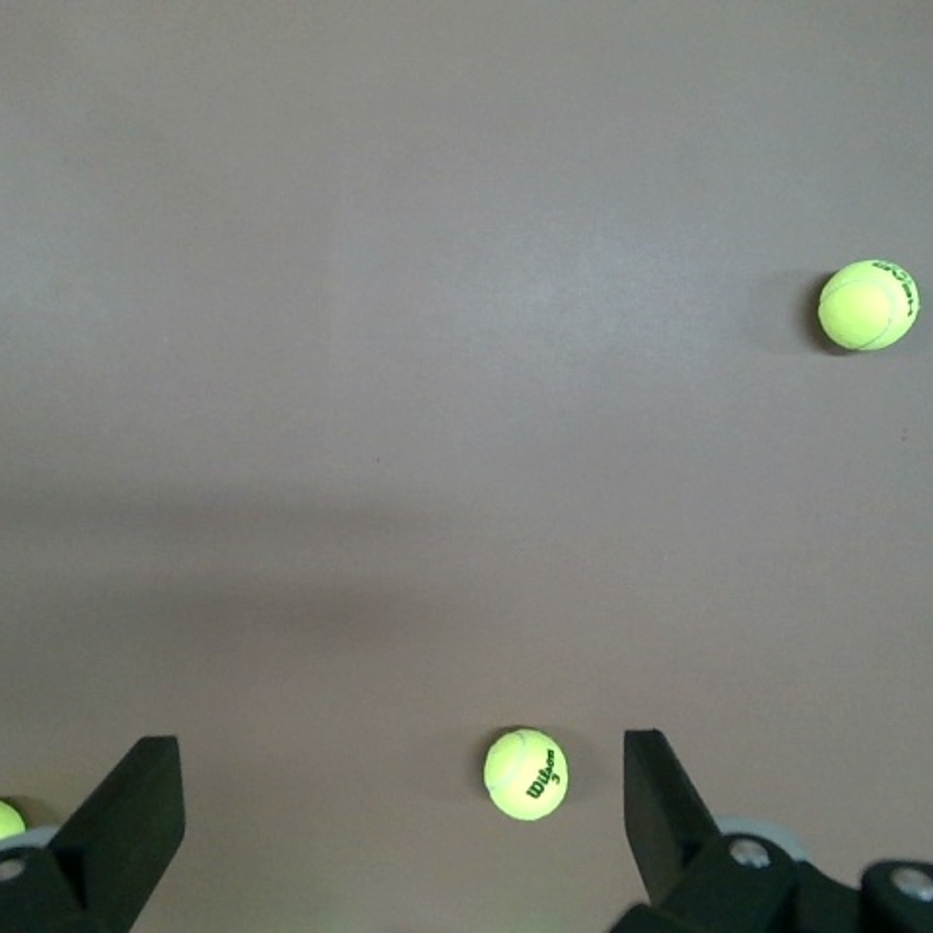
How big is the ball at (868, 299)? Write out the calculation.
Actual span ≈ 6.5 cm
Edges: (868, 261), (868, 350)
Span in pixels = 350 - 261 = 89 px
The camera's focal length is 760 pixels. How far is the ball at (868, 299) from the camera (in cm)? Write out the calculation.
Distance from the camera = focal length · actual span / span in pixels = 760 · 6.5 / 89 = 55.5 cm
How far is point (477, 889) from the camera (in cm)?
67.0
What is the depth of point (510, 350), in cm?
60.7
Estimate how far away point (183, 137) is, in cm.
58.5
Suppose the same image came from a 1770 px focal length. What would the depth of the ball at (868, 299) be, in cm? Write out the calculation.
Distance from the camera = focal length · actual span / span in pixels = 1770 · 6.5 / 89 = 129.3 cm
